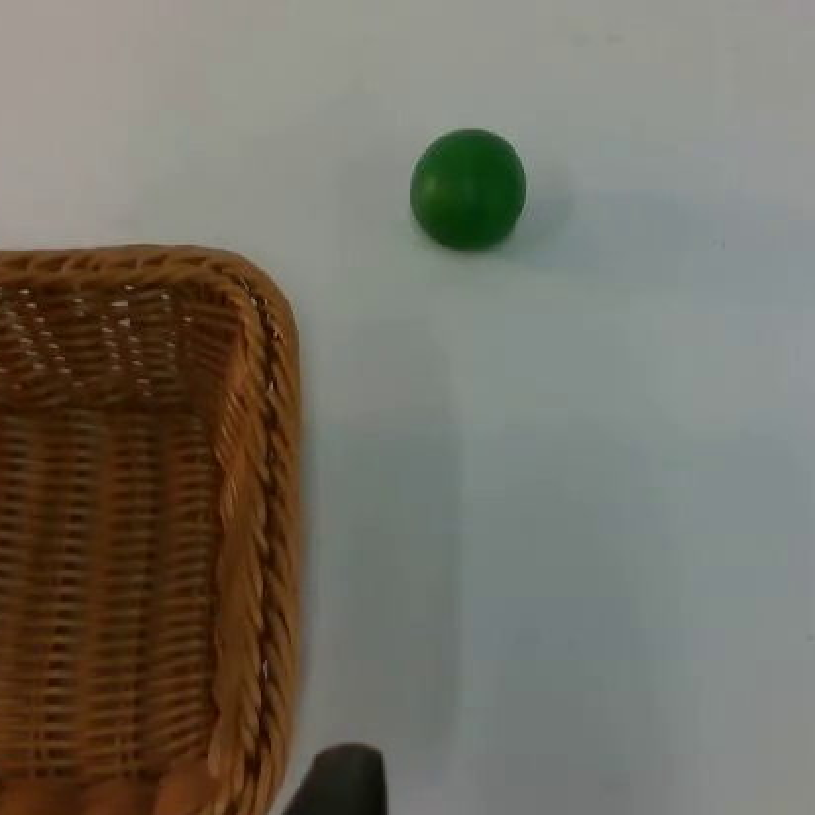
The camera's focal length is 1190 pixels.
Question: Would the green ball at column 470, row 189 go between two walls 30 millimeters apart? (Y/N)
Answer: N

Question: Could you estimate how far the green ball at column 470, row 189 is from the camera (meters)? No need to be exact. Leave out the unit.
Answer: 0.43

